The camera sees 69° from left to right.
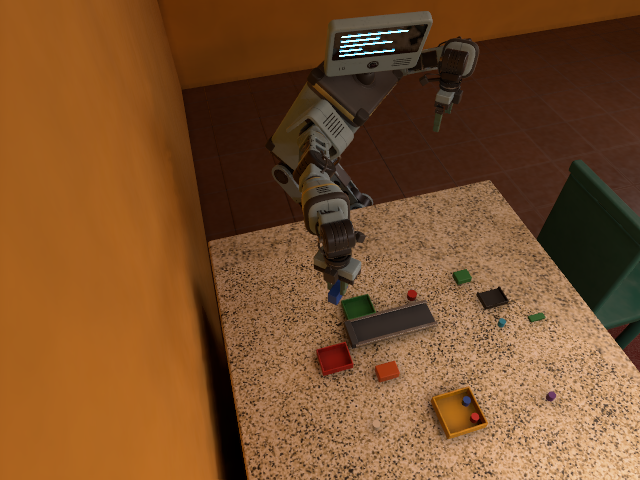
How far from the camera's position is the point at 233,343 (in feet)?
4.568

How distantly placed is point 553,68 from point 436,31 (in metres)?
1.033

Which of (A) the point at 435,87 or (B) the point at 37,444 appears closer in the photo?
(B) the point at 37,444

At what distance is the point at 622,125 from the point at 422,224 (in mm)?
2624

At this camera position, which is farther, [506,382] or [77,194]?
[506,382]

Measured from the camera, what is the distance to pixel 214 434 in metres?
1.337

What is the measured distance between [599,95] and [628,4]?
152.6 cm

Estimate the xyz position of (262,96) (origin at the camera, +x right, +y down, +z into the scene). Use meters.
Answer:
(-0.460, -1.149, 3.726)

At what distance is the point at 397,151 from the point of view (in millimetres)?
3248

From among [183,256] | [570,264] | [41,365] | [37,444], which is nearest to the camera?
[37,444]

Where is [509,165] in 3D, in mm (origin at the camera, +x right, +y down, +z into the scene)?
(1275, -501, 3132)

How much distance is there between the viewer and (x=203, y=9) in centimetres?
340.6

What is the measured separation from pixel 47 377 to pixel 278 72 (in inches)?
151.29

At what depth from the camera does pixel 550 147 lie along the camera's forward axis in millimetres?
3248

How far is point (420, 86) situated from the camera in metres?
3.781

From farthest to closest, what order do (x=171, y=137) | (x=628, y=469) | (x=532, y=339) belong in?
(x=171, y=137) > (x=532, y=339) > (x=628, y=469)

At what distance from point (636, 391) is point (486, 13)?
12.228 ft

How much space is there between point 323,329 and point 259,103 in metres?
2.663

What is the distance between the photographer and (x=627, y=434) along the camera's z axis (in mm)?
1203

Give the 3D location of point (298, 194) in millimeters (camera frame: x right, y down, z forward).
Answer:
(-94, -200, 2045)

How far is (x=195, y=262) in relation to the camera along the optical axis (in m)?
1.877

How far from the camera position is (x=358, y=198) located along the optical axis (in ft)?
7.357

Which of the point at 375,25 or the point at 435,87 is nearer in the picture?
the point at 375,25
